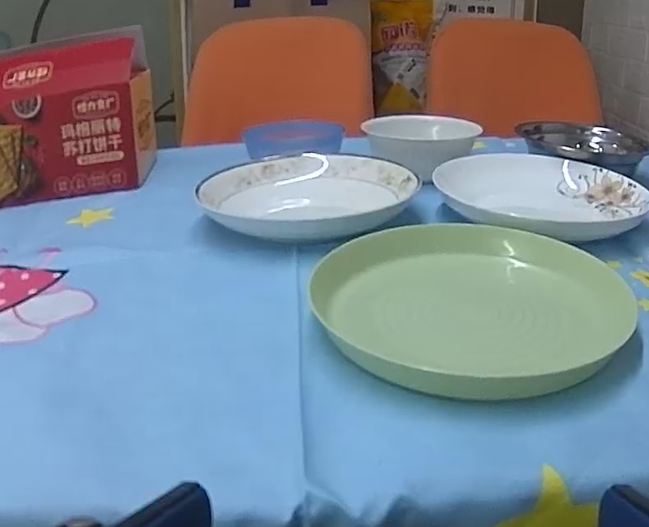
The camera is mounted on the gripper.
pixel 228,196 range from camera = 20 inches
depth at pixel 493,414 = 10 inches
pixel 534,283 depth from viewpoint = 14 inches
